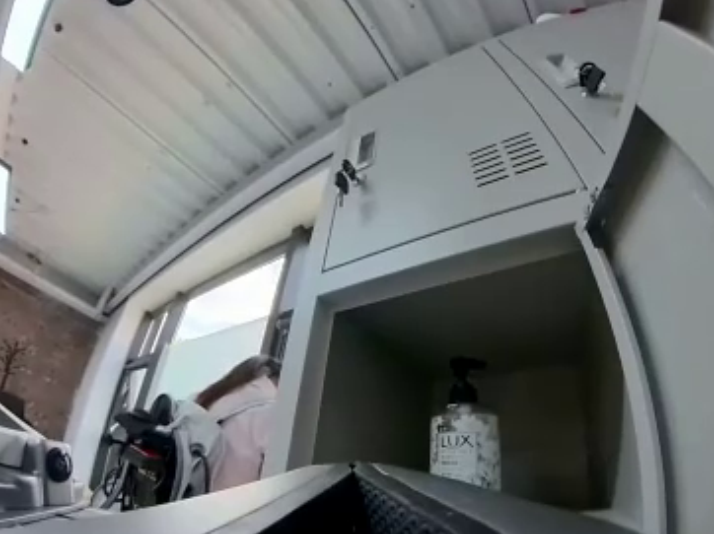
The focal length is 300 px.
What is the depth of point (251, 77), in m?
1.272
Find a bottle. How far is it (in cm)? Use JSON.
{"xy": [462, 444], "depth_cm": 25.2}
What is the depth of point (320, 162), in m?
1.504
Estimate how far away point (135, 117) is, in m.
1.406
